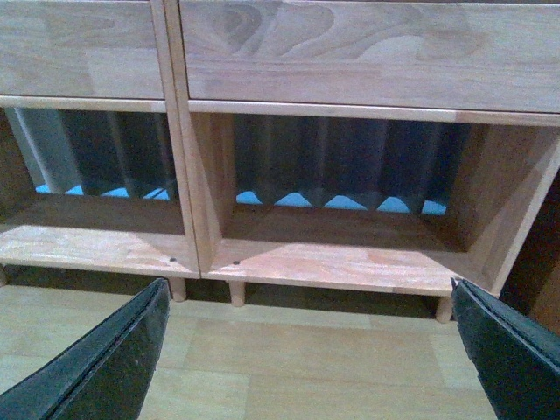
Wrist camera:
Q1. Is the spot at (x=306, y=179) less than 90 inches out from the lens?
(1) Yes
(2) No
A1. 1

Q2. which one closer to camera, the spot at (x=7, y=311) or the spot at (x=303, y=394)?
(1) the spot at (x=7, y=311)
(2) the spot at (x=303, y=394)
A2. 2

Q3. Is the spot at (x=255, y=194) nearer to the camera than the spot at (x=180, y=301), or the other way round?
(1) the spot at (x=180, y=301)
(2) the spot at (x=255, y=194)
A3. 1

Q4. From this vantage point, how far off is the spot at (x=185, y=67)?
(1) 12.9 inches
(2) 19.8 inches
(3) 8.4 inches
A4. 2

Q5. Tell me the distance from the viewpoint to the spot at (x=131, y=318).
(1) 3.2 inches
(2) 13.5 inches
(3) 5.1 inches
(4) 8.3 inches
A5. 1

